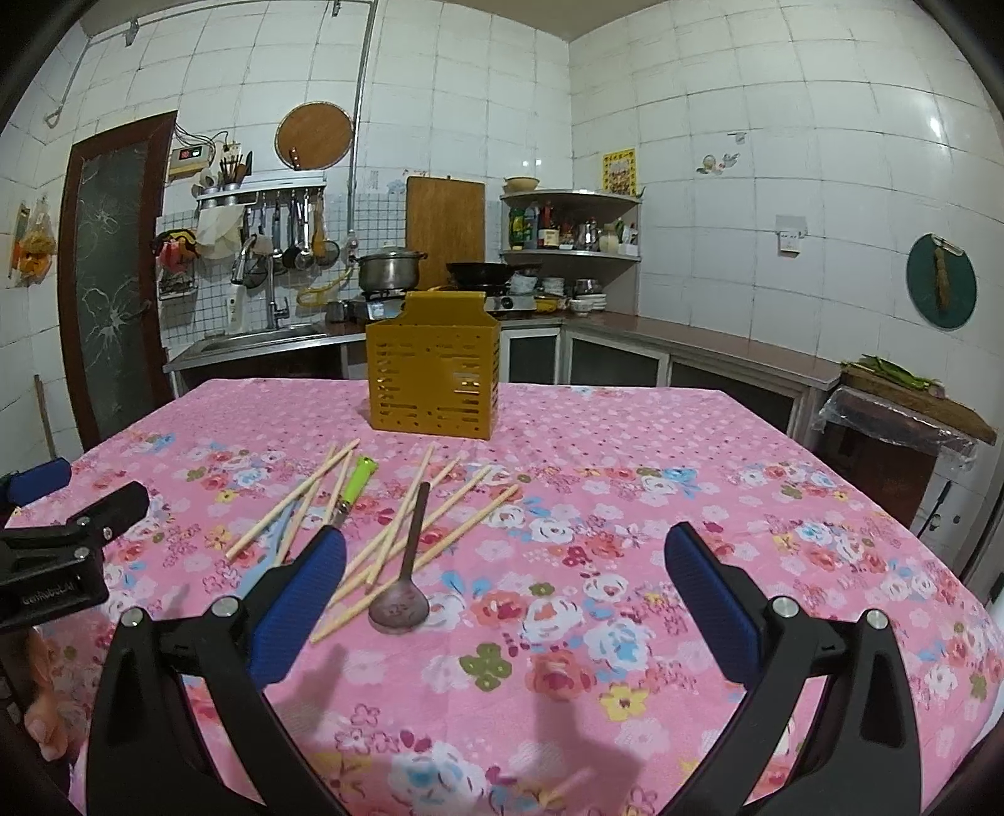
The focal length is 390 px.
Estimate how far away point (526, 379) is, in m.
1.613
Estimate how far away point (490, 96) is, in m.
1.626
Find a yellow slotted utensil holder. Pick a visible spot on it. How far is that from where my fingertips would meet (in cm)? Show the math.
Where the fingertips would meet: at (506, 519), depth ≈ 12.9 cm
Yellow slotted utensil holder: at (433, 383), depth ≈ 43.9 cm
Forward = object depth - fingertip depth = 43.9 - 12.9 = 31.0 cm
Right of the fingertips ≈ -8.1 cm
Down from the fingertips ≈ -6.9 cm
Total distance = √(forward² + right² + down²) = √(31.0² + (-8.1)² + (-6.9)²) = 32.8 cm
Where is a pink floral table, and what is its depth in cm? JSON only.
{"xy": [691, 490], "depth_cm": 34.3}
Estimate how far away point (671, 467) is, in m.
0.385
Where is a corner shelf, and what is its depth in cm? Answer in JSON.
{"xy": [575, 255], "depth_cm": 180.2}
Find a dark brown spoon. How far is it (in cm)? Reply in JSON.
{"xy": [402, 603], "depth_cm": 20.4}
